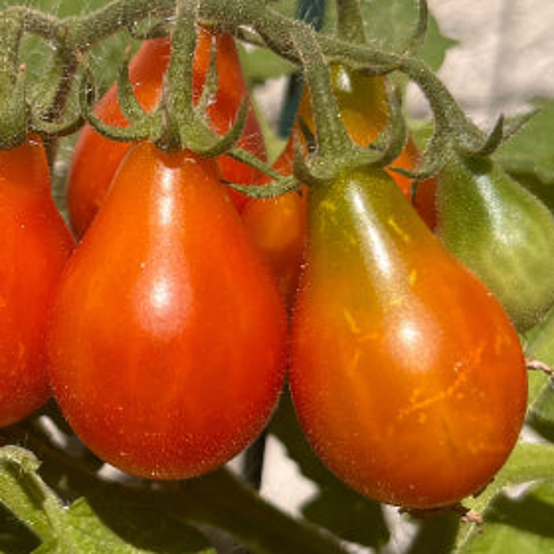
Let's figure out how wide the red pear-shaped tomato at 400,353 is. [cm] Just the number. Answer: 3.1
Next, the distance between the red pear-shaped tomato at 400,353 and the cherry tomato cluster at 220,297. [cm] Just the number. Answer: 2.5
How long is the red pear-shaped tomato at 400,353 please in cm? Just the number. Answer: 4.7
